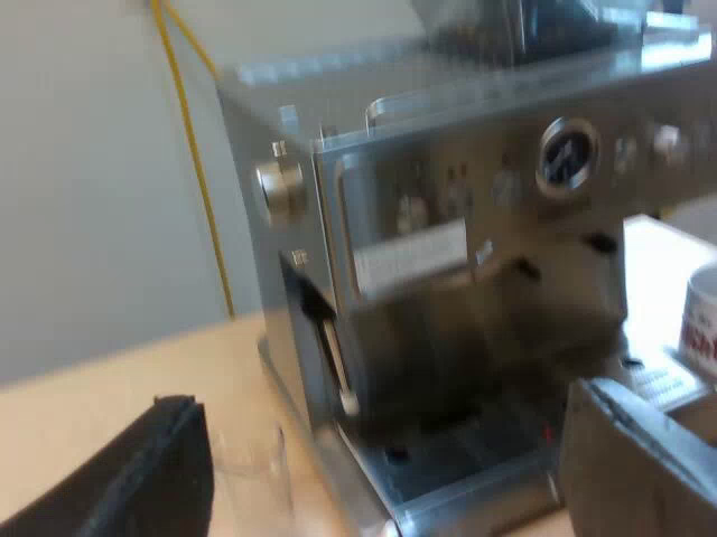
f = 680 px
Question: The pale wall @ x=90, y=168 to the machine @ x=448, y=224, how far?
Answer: Estimated: 80.2 cm.

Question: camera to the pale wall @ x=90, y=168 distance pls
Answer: Somewhere near 102.6 cm.

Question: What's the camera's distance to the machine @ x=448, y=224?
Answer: Around 38.6 cm.

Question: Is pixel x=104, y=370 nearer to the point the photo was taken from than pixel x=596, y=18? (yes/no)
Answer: no

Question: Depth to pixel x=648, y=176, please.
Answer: The depth is 43.3 cm.

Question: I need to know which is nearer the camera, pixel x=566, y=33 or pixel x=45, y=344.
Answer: Going with pixel x=566, y=33.

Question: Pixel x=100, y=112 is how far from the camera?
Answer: 100.1 cm from the camera.

